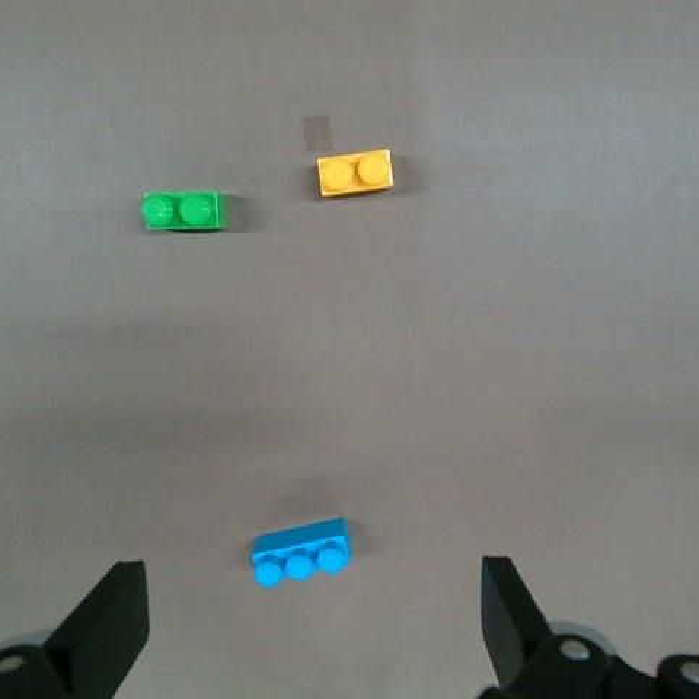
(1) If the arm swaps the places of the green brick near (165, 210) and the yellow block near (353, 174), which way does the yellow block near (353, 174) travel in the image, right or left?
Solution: Left
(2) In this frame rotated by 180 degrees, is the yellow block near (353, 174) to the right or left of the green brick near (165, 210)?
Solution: Left
